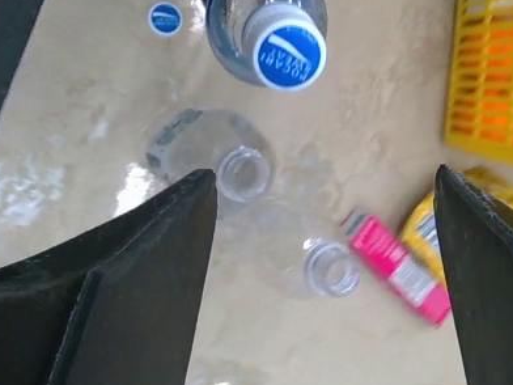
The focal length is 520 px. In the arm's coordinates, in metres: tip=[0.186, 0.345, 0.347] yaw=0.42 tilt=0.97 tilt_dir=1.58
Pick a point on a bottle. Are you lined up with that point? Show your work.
Bottle: pixel (267, 8)
Spot straight below the gripper: (130, 131)
Gap right in the picture ≈ 0.009 m
Gap up in the picture ≈ 0.060 m
Picture right, in the arm's axes = (cos(yaw), sin(yaw)) = (cos(0.42), sin(0.42)) = (0.913, 0.408)
Picture up, in the arm's axes = (-sin(yaw), cos(yaw)) = (-0.408, 0.913)
Move = gap right × picture right + gap up × picture up = 0.009 × (0.913, 0.408) + 0.060 × (-0.408, 0.913) = (-0.016, 0.058) m
Target = tip + move = (0.186, 0.345) + (-0.016, 0.058) = (0.170, 0.403) m
Distance to move = √((-0.016)² + 0.058²) = 0.060 m
Lined up (within 0.02 m)? 0.060 ≥ 0.02, so no
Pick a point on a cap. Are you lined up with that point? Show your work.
Cap: pixel (284, 45)
Spot straight below the gripper: (130, 131)
Gap right in the picture ≈ 0.011 m
Gap up in the picture ≈ 0.044 m
Picture right, in the arm's axes = (cos(yaw), sin(yaw)) = (cos(0.42), sin(0.42)) = (0.913, 0.408)
Picture up, in the arm's axes = (-sin(yaw), cos(yaw)) = (-0.408, 0.913)
Move = gap right × picture right + gap up × picture up = 0.011 × (0.913, 0.408) + 0.044 × (-0.408, 0.913) = (-0.008, 0.045) m
Target = tip + move = (0.186, 0.345) + (-0.008, 0.045) = (0.178, 0.390) m
Distance to move = √((-0.008)² + 0.045²) = 0.046 m
Lined up (within 0.02 m)? 0.046 ≥ 0.02, so no
